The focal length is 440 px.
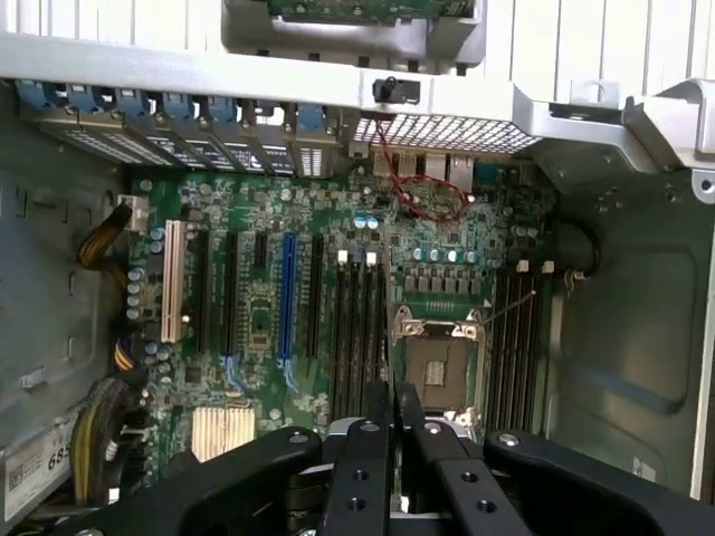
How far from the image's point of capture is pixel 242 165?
0.30m

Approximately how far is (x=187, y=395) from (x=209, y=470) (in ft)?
0.86

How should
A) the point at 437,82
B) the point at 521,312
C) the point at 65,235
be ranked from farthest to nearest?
the point at 521,312 → the point at 65,235 → the point at 437,82

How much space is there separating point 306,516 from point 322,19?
0.33m

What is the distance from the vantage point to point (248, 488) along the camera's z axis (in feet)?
0.29

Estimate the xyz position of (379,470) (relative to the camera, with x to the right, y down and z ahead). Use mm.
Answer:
(5, 40, 88)

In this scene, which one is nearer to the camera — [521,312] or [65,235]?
[65,235]

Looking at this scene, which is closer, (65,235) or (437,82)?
(437,82)

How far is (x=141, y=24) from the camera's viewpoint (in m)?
0.33

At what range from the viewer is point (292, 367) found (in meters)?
0.34

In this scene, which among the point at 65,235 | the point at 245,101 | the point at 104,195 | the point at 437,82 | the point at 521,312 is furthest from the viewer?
the point at 521,312

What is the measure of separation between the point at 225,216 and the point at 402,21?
0.20 metres

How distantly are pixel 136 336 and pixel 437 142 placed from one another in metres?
0.25

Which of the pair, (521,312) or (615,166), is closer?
(615,166)

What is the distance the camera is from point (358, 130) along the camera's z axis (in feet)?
0.89

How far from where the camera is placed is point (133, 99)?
0.651ft

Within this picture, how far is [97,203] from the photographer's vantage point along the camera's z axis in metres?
0.29

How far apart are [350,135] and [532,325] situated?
0.674ft

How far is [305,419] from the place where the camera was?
338mm

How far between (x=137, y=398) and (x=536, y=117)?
1.023ft

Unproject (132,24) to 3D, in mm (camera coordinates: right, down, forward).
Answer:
(-172, -191, 333)

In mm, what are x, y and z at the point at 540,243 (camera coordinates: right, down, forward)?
(146, -23, 348)

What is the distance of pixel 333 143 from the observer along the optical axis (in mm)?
222
